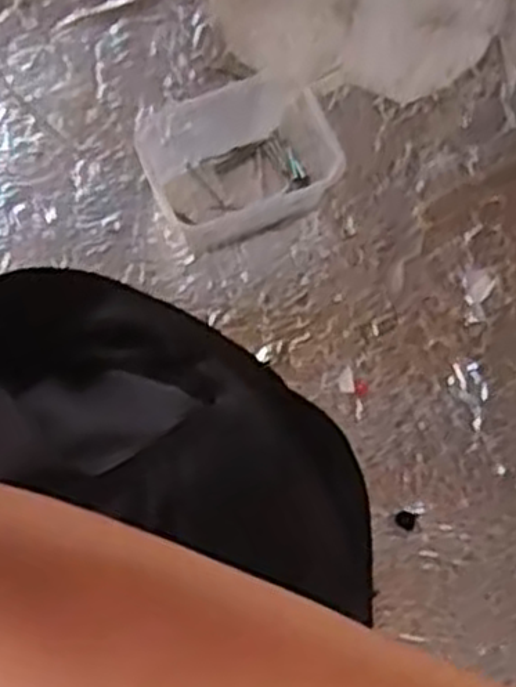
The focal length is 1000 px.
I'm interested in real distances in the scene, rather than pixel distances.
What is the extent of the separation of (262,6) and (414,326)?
236 mm

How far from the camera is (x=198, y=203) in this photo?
2.033 ft

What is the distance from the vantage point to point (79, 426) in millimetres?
355

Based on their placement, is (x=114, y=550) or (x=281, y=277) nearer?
(x=114, y=550)

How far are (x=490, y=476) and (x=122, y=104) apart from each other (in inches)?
12.62

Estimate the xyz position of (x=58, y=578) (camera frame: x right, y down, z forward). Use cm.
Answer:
(-5.6, 6.7, 27.5)

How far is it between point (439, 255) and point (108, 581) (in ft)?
1.249

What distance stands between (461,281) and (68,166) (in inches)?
9.83

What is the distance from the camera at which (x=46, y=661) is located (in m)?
0.262

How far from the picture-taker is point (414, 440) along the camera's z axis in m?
0.563

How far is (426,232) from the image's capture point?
2.013 ft

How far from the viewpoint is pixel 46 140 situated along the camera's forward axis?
0.633m

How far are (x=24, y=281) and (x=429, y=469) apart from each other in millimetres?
268

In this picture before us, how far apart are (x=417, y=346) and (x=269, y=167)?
0.477ft

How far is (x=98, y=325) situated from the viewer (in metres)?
0.394

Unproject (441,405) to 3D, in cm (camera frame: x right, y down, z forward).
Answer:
(10.5, 3.6, 57.3)

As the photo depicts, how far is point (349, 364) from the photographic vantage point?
0.583 m

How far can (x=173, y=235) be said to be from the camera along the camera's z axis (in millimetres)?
609

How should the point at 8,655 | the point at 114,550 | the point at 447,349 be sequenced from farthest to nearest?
the point at 447,349, the point at 114,550, the point at 8,655

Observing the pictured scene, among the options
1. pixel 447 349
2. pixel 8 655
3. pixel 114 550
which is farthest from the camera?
pixel 447 349

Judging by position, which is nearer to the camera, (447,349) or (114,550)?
(114,550)

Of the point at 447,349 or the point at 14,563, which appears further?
the point at 447,349

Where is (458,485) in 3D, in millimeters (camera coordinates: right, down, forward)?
(112, 80, 554)
